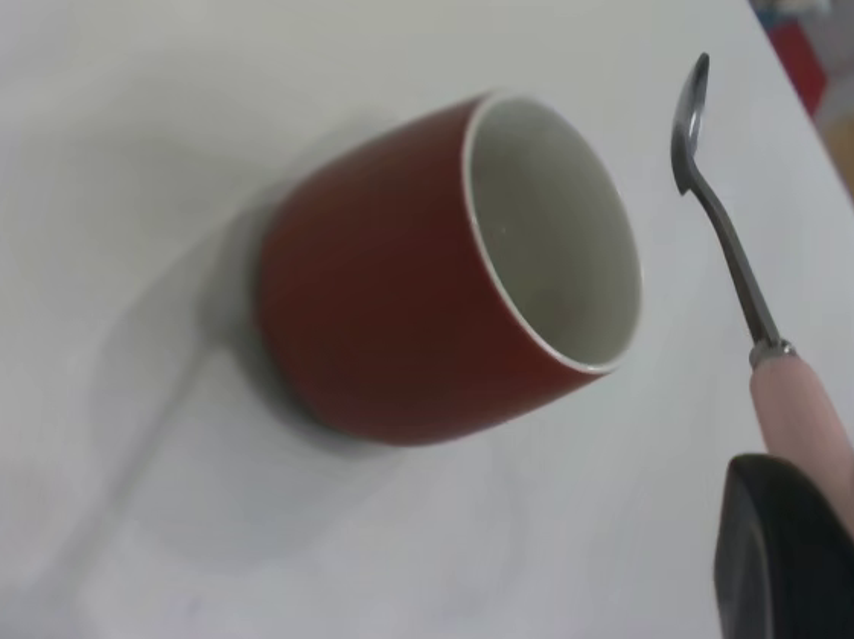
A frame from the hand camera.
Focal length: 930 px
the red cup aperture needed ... 11.4 cm
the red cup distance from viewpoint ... 23.3 cm
